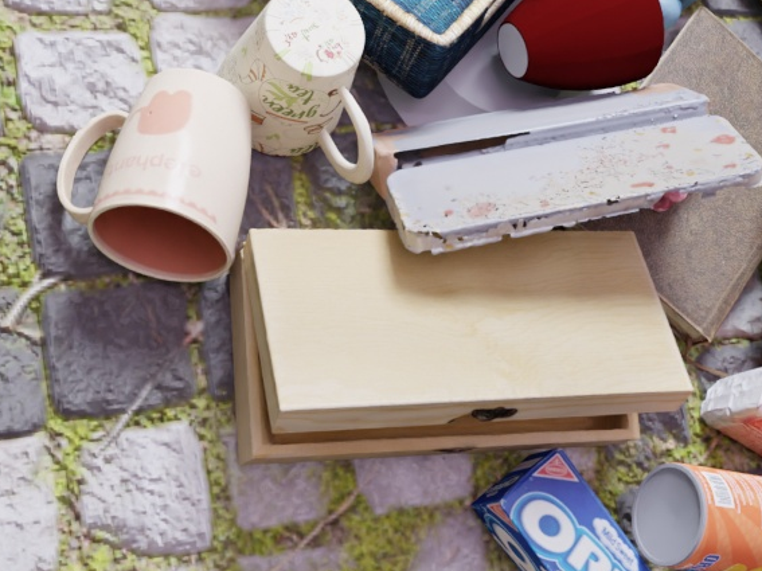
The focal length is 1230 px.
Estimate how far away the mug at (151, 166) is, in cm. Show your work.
Opposite edges: (167, 69), (167, 281)
Actual size ≈ 12.3 cm
Apparent size = 281 - 69 = 212 px
Distance = focal length × actual size / apparent size = 1230 × 12.3 / 212 = 71.4 cm
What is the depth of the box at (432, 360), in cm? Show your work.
Opposite edges: (233, 348), (672, 327)
Actual size ≈ 26.0 cm
Apparent size = √((672 - 233)² + (348 - 327)²) = 440 px
Distance = focal length × actual size / apparent size = 1230 × 26.0 / 440 = 72.7 cm
